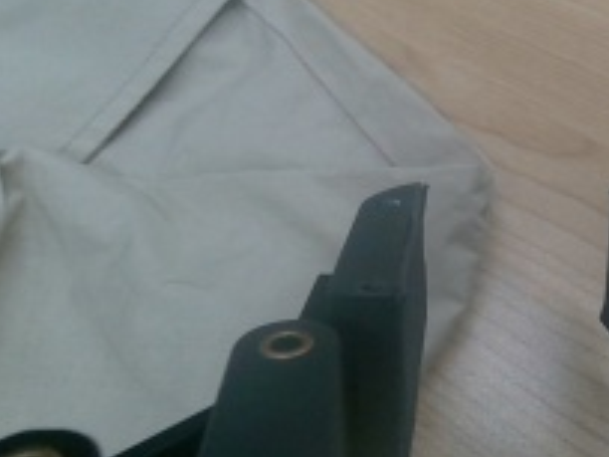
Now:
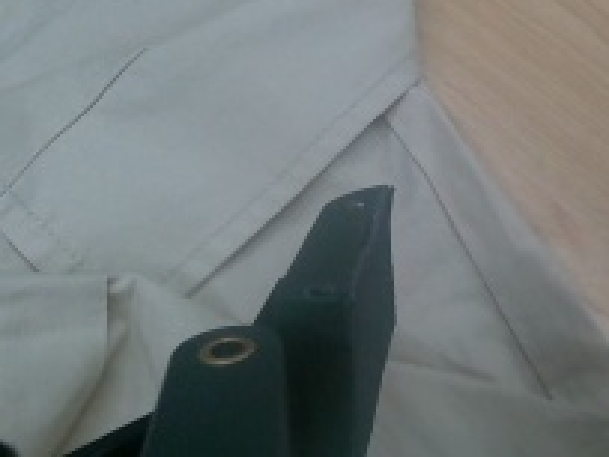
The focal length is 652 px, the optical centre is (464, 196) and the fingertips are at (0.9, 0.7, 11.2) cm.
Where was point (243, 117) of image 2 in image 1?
[105, 12]
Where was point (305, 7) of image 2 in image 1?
out of view
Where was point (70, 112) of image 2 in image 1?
out of view
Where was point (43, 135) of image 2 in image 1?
out of view
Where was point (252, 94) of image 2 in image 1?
out of view
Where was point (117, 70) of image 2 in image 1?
out of view
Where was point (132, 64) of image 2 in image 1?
out of view
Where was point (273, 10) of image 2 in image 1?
out of view
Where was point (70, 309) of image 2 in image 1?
out of view
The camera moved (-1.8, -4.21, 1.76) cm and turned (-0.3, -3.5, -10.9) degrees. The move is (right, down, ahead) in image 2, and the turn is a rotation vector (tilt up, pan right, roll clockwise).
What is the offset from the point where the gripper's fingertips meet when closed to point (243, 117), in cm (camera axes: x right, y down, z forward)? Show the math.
In image 1: (105, 12)
Lens distortion: small
With the camera's turn undone = (105, 12) rotated by (0.3, 3.5, 10.9) degrees = (194, -45)
Shift in y = -45 - 117 = -162 px
Pixels from centre = -45 - 196 = -241 px
Depth = (focal length × move down - pixels from centre × move ahead) / shift = (652 × (-4.21) - (-241) × 1.76) / (-162) = (-2744.92 - (-424.16)) / (-162) = -2320.76 / (-162) = 14.3 cm
Right of the camera = (x - centre x) × depth / focal length = (243 - 464) × 14.3 / 652 = -4.8 cm
Down from the camera = (y - centre y) × depth / focal length = (117 - 196) × 14.3 / 652 = -1.7 cm
From the fingertips = (right, down, depth) - fingertips = (-4.8, -1.7, 14.3) - (0.9, 0.7, 11.2) = (-5.7, -2.4, 3.1) cm
Between the fingers? no
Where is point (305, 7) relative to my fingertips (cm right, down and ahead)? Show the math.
In image 1: out of view, so can't triangulate
Depth by eye ≈ 15.1 cm
Right of the camera = (x - centre x) × depth / focal length = (305 - 464) × 15.1 / 652 = -3.7 cm
Down from the camera = (y - centre y) × depth / focal length = (7 - 196) × 15.1 / 652 = -4.4 cm
From the fingertips = (right, down, depth) - fingertips = (-3.7, -4.4, 15.1) - (0.9, 0.7, 11.2) = (-4.6, -5.1, 3.9) cm
Between the fingers? no
